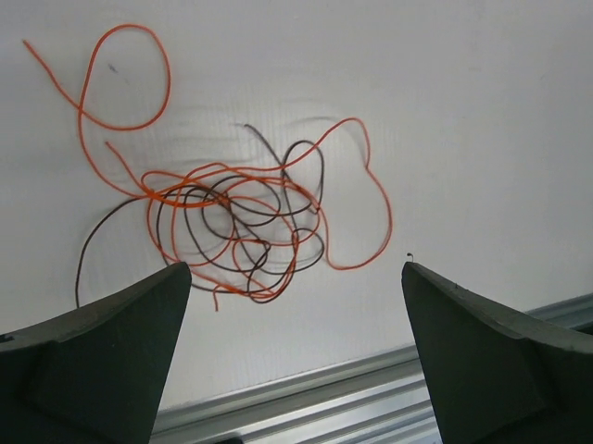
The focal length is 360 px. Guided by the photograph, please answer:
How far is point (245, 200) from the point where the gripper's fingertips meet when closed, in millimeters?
149

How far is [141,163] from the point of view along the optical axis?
26.1 centimetres

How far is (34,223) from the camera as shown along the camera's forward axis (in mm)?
253

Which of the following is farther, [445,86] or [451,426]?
[445,86]

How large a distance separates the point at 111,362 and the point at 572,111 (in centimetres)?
45.8

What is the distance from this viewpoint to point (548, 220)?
1.270 ft

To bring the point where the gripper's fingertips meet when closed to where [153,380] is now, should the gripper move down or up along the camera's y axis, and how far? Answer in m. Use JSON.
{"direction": "down", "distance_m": 0.029}

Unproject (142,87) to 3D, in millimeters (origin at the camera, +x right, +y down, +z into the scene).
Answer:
(-98, -101, 250)

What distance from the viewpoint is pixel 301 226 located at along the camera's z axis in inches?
12.11

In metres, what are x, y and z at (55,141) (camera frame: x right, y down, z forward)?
(-0.154, -0.062, 0.244)

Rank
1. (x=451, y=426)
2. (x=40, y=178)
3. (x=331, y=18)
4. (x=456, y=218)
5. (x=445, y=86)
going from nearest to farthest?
(x=451, y=426), (x=40, y=178), (x=331, y=18), (x=445, y=86), (x=456, y=218)

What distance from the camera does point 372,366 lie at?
372mm

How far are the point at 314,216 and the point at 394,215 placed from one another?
0.08 meters

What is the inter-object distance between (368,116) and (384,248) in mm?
120

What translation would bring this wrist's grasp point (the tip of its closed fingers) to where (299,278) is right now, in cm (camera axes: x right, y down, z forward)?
(1.4, 2.4, 17.1)

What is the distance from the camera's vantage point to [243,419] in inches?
13.54

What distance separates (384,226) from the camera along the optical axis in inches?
13.02

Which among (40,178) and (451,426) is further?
(40,178)

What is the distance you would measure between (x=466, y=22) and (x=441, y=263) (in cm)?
22.0

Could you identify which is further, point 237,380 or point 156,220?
point 237,380

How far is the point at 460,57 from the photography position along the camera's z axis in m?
0.31

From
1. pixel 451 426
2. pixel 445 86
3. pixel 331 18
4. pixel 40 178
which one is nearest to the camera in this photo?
pixel 451 426

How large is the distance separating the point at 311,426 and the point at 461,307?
33.1 centimetres

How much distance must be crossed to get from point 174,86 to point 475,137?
0.27 m

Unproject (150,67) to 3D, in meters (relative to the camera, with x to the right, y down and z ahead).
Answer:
(-0.092, -0.114, 0.248)

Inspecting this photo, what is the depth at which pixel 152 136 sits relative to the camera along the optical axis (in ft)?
0.85

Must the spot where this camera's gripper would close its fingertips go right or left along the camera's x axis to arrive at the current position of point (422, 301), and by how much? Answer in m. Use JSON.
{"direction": "right", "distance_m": 0.049}
